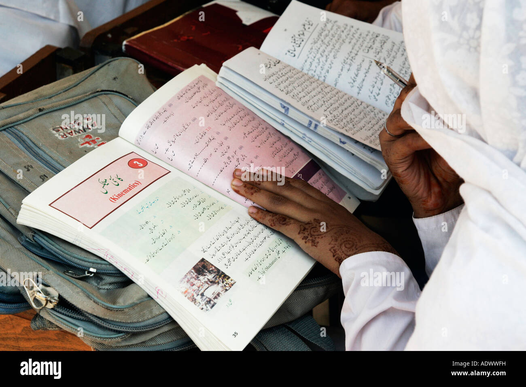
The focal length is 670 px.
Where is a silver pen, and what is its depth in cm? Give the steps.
Location: (391, 74)
Edge pixels: (372, 59), (405, 86)
Size in the image = √((405 − 372)² + (86 − 59)²) = 43 px
True size ≈ 4.5 cm
Depth = focal length × true size / size in the image = 670 × 4.5 / 43 = 70.1 cm
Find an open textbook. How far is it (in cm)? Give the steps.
Location: (185, 209)
Edge pixels: (107, 143), (288, 294)
Size in the image = √((288 − 107)² + (294 − 143)²) = 236 px
True size ≈ 23.0 cm
Depth = focal length × true size / size in the image = 670 × 23.0 / 236 = 65.3 cm
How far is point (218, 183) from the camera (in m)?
0.691
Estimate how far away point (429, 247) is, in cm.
70.6
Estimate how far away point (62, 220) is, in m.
0.626
